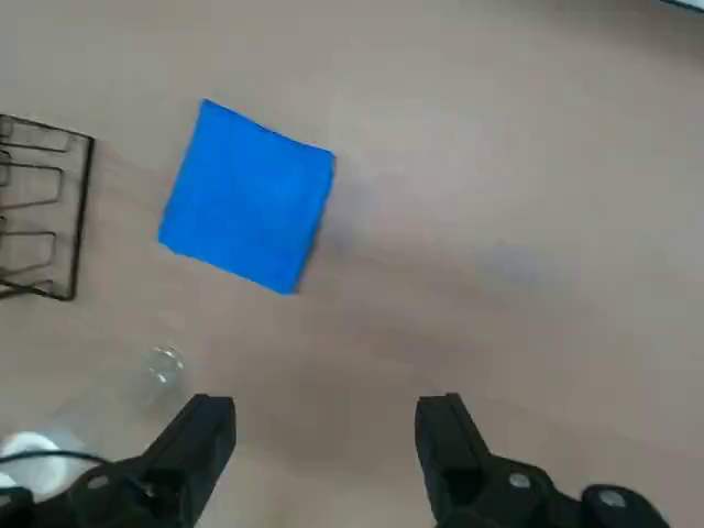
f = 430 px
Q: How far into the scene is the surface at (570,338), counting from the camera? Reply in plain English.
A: The distance between the camera and the surface at (570,338) comes out to 54.0 cm.
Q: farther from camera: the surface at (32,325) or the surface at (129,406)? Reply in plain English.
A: Checking the surface at (32,325) against the surface at (129,406), the farther from the camera turns out to be the surface at (32,325).
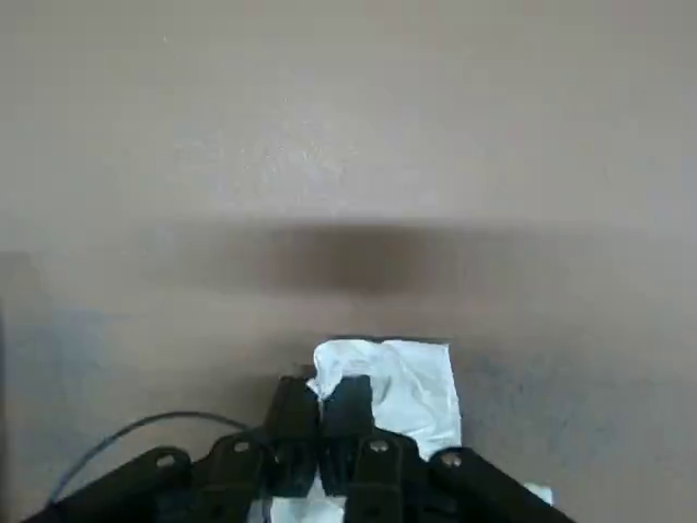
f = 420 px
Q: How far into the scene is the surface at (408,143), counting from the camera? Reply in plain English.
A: The distance between the camera and the surface at (408,143) comes out to 17.8 cm.
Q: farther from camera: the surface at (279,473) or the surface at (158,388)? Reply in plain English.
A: Checking the surface at (279,473) against the surface at (158,388), the farther from the camera turns out to be the surface at (158,388).
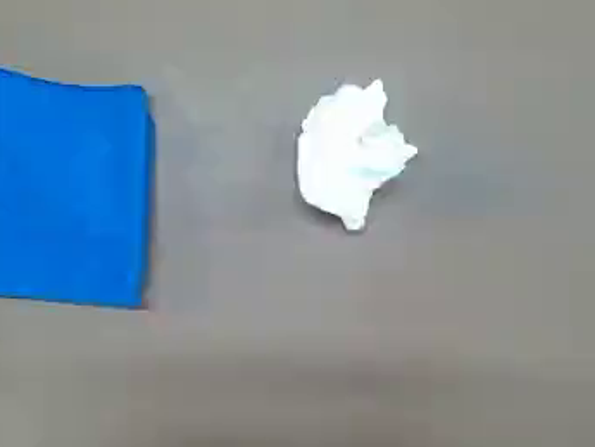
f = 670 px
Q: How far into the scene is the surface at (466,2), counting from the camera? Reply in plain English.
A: The distance between the camera and the surface at (466,2) comes out to 59.4 cm.
